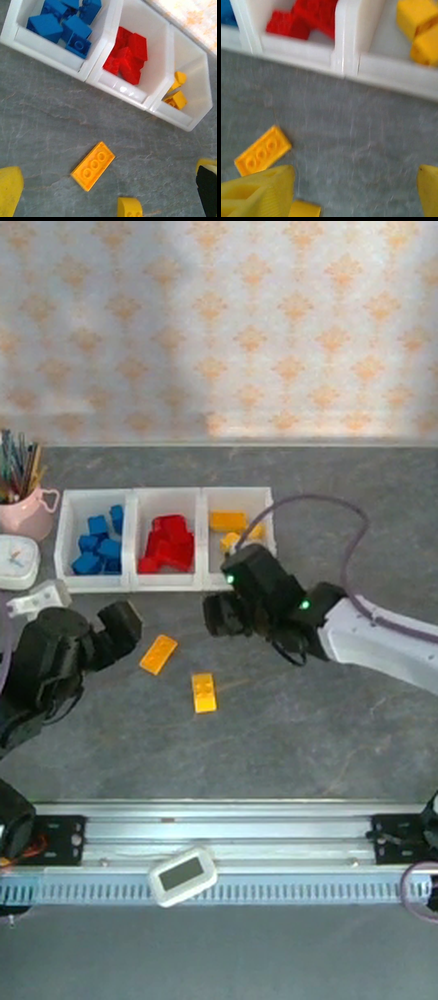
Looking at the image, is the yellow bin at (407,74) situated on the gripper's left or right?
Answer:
Right.
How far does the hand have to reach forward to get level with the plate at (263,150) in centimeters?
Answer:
9.4 cm.
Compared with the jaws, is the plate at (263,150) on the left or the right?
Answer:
Left.
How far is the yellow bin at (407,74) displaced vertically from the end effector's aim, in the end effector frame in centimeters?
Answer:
2.8 cm up.
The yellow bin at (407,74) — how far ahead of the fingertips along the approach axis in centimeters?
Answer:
9.3 cm.
